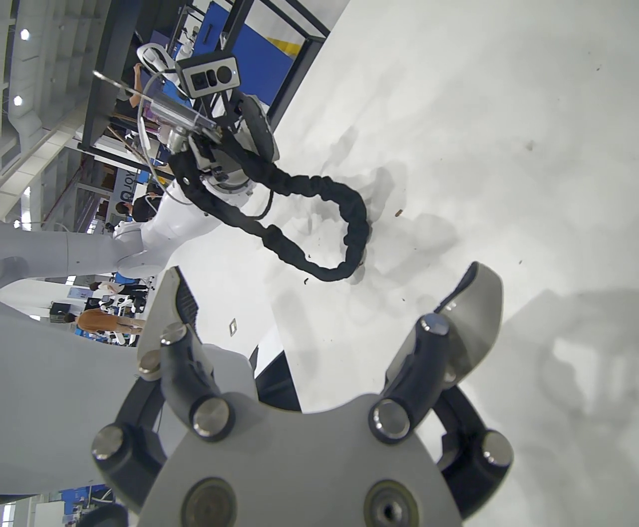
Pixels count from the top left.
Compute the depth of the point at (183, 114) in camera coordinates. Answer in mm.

Close to 186 millimetres.

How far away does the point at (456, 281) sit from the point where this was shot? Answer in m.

Looks like 0.228 metres.

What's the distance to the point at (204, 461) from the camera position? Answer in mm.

Looks like 48 millimetres.

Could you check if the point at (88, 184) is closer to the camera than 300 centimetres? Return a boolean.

false

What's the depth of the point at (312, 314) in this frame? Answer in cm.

The camera is 37.2 centimetres from the point at (312, 314).

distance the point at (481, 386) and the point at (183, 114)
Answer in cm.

Around 33.7 centimetres.

